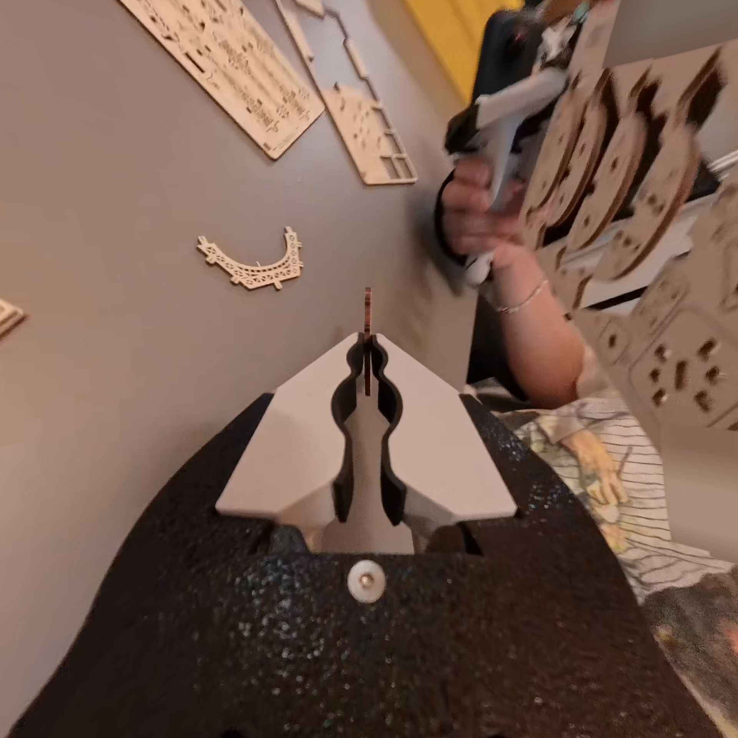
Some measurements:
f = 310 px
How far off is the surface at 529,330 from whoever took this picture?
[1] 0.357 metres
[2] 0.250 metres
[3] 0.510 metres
1
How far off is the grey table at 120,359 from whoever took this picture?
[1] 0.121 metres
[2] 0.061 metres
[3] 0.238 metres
1
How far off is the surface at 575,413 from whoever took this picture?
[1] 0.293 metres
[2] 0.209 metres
1
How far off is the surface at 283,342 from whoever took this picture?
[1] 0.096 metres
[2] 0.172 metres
2
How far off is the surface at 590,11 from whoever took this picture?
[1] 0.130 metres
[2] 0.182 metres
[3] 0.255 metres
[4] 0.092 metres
1
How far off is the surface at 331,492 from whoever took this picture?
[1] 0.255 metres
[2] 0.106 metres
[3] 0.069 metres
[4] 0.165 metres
3
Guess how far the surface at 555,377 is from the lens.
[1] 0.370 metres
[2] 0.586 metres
1
